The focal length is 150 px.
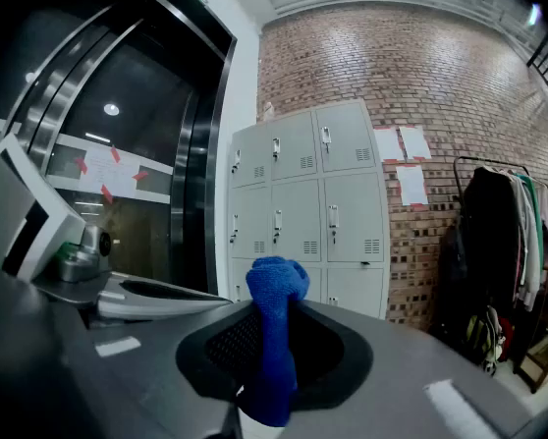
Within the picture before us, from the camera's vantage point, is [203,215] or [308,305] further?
[203,215]

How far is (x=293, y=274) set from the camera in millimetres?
96

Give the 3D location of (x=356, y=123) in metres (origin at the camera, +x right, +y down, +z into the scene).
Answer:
(0.436, -0.528, 0.664)

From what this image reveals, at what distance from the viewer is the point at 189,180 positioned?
0.911m

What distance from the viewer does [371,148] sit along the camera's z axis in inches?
24.58

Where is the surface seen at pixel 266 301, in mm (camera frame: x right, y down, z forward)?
(-5, 51, 84)

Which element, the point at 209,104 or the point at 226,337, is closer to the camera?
the point at 226,337

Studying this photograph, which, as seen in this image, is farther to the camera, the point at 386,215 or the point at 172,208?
the point at 172,208

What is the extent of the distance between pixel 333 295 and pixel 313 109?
105.3cm

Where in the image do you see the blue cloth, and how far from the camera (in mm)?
(273, 303), 83 mm

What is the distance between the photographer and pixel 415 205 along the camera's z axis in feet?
2.657

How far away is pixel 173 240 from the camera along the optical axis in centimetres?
82.7

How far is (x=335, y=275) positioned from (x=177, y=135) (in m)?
1.342

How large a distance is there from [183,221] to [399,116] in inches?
73.29

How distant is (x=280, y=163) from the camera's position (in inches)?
32.99

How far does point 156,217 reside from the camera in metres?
0.756

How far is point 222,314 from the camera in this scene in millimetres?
75

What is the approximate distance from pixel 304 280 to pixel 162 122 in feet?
4.165
